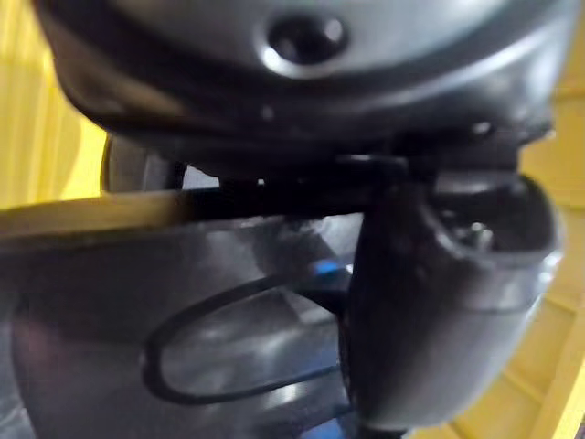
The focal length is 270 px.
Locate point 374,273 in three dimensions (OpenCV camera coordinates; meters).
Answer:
(0.016, 0.009, 0.062)

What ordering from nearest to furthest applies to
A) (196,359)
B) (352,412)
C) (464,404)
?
1. (464,404)
2. (196,359)
3. (352,412)

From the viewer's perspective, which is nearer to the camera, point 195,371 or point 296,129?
point 296,129

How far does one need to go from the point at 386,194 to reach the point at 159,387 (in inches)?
3.28

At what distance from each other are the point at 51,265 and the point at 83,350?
0.078 feet

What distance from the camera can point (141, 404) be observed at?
3.15 inches

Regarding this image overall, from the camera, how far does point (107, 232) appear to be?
0.206ft

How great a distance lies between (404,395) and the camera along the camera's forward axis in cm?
6.3

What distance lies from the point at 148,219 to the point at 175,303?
0.023 m

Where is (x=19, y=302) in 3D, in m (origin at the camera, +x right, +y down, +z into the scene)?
(-0.064, 0.015, 0.061)

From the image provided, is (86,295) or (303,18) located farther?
(86,295)

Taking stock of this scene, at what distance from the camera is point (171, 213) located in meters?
0.071

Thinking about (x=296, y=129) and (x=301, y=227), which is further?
(x=301, y=227)

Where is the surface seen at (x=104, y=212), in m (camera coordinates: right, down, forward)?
(-0.050, -0.006, 0.068)

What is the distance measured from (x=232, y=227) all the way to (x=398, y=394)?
57 mm

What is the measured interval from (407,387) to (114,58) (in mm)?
85

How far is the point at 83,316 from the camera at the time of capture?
0.067m

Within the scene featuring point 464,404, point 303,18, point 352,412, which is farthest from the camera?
point 352,412

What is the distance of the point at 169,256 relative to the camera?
69mm

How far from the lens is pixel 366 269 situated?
65 millimetres

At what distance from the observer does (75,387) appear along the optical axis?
0.233 ft

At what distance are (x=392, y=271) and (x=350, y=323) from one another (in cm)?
2.4

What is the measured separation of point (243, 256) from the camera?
0.075 metres
